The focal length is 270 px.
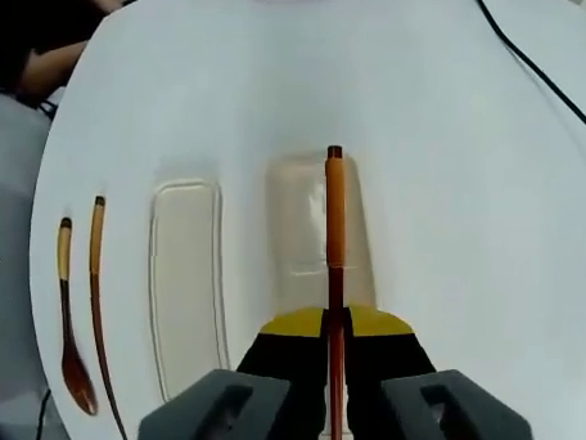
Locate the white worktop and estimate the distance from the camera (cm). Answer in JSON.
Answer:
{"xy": [458, 143], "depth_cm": 16.4}

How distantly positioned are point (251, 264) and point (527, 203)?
0.202m

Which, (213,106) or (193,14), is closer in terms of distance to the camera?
(213,106)

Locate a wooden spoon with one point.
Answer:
(68, 323)

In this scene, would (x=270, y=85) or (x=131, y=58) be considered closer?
(x=270, y=85)

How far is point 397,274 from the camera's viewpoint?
0.497 ft

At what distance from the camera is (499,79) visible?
6.74 inches

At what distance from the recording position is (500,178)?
15.4cm

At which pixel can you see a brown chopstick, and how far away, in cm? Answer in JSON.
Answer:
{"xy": [336, 233], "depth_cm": 12.6}

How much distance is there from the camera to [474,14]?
19.3 cm

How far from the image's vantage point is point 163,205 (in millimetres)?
180

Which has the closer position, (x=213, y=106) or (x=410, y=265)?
(x=410, y=265)

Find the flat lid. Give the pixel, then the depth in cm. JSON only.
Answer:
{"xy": [186, 277], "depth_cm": 16.7}

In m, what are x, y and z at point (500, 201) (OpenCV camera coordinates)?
(0.145, -0.009, 0.151)

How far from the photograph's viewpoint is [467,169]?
0.521ft

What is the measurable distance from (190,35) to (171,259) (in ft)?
0.741

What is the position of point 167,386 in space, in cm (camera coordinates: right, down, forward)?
(-9.2, 12.0, 15.2)

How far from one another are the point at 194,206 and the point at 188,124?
0.070m

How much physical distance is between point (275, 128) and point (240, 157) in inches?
1.27

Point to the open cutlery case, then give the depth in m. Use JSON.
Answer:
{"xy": [297, 233], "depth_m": 0.158}

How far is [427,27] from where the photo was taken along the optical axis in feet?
0.632

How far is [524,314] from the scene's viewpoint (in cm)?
13.0
